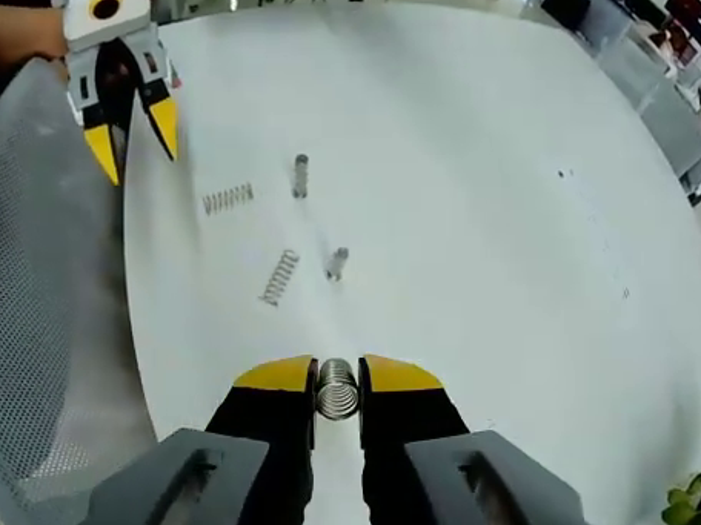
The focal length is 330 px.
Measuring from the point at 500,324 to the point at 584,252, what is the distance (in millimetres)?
196

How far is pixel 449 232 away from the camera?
0.344 metres

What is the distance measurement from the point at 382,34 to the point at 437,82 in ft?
0.488

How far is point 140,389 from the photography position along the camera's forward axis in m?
0.246

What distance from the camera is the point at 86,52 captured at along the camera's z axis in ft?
0.517

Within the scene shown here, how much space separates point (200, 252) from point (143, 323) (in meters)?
0.090

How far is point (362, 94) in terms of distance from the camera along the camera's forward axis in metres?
0.402

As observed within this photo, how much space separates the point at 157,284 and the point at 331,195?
0.199m

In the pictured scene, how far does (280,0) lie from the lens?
66.99 inches

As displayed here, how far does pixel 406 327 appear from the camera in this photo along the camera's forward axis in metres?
0.299

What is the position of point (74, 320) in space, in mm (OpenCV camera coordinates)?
(-250, 65, 218)

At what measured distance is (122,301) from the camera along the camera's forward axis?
0.890ft

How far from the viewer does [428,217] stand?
0.347 metres

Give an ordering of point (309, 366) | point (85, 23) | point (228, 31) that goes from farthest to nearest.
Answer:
point (228, 31), point (85, 23), point (309, 366)

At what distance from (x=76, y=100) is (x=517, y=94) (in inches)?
24.91

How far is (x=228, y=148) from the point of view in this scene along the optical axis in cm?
33.6

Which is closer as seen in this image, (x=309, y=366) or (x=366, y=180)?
(x=309, y=366)

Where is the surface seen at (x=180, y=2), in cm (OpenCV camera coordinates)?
(-119.7, -182.0, 152.3)

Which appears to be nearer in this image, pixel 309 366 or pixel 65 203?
pixel 309 366

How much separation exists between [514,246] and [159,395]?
403mm

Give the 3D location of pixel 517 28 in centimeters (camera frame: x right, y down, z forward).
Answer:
(46.7, -59.8, 61.8)

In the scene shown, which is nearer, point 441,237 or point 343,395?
point 343,395

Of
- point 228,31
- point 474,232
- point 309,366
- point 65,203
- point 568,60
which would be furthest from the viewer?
point 568,60
